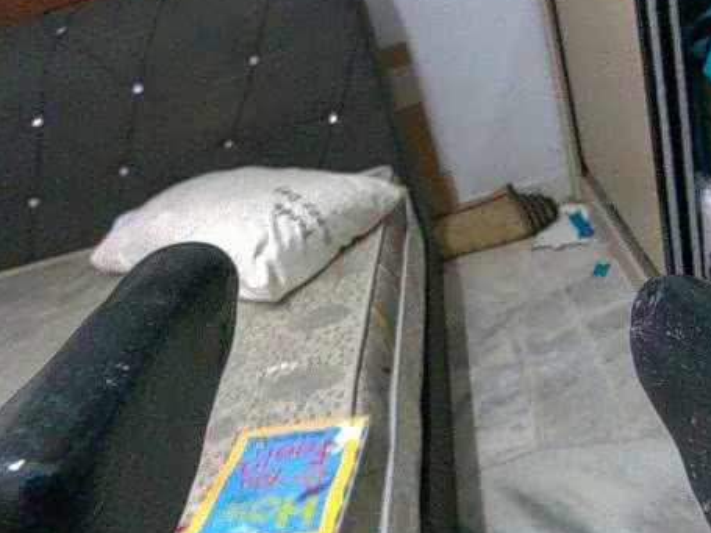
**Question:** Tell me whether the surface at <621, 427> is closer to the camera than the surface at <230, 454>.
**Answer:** no

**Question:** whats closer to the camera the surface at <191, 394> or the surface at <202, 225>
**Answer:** the surface at <191, 394>

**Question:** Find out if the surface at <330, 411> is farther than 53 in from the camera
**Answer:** no

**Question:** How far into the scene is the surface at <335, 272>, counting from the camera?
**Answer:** 41.9 in

